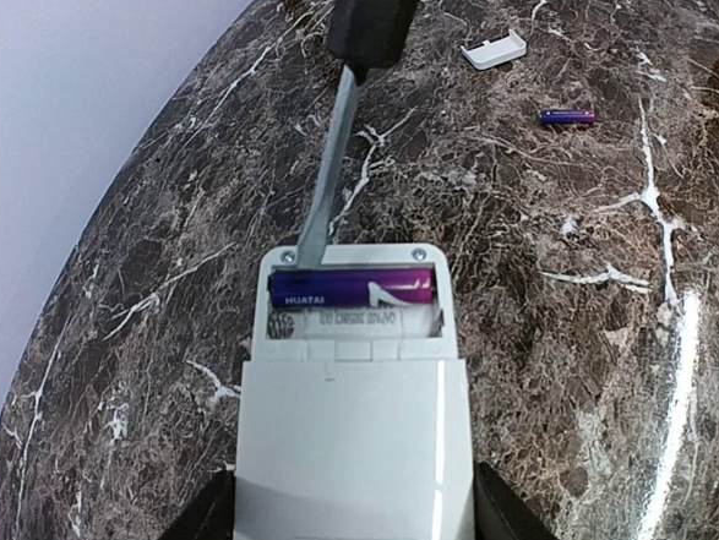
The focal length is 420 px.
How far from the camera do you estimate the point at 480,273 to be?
25.9cm

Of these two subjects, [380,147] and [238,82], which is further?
[238,82]

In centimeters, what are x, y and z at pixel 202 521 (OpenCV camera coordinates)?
(-3.0, 5.0, 6.9)

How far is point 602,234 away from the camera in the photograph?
24.0 cm

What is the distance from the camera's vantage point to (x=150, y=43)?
509 mm

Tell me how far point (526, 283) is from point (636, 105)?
0.186 metres

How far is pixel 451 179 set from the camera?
11.80 inches

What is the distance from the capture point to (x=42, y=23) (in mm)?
363

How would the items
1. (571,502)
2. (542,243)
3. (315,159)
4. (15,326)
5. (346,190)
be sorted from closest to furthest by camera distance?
1. (571,502)
2. (542,243)
3. (346,190)
4. (315,159)
5. (15,326)

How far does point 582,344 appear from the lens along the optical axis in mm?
217

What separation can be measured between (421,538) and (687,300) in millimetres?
226

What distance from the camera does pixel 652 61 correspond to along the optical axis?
283 millimetres

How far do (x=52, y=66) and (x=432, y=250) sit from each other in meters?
0.562

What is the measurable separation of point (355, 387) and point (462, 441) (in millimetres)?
28

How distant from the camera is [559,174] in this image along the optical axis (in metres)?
0.270

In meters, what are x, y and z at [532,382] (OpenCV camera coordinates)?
(0.098, 0.063, 0.219)

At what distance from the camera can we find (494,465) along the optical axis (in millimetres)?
205

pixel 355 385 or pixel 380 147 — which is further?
pixel 380 147

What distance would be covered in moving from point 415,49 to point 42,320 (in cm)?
54.0

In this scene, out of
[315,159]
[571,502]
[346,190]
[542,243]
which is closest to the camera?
[571,502]

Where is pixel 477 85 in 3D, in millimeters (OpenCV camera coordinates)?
(104, -161, 335)

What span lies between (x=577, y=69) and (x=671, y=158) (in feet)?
0.396

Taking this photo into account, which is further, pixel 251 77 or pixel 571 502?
pixel 251 77
